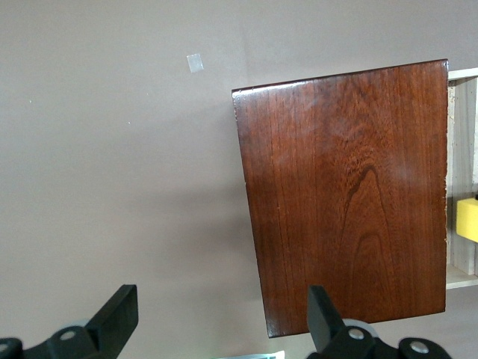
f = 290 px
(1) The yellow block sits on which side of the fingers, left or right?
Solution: right
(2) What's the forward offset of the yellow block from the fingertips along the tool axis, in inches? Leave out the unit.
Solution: 10.8
